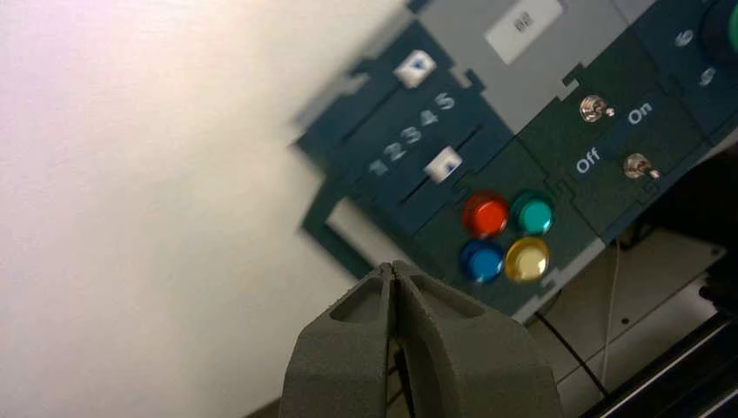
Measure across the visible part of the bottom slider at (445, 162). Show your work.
Physical size ≈ 2.4 cm
Edges: (430, 178), (456, 152)
Size in pixels = √((456 − 430)² + (178 − 152)²) = 37 px
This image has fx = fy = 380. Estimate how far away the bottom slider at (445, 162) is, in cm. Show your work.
Distance from the camera = focal length × physical size ÷ size in pixels = 380 × 2.4 ÷ 37 = 24.6 cm
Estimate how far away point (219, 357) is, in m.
0.36
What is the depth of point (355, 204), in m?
0.25
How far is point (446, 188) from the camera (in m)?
0.25
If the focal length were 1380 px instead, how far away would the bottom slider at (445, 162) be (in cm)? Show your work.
Distance from the camera = focal length × physical size ÷ size in pixels = 1380 × 2.4 ÷ 37 = 89.5 cm
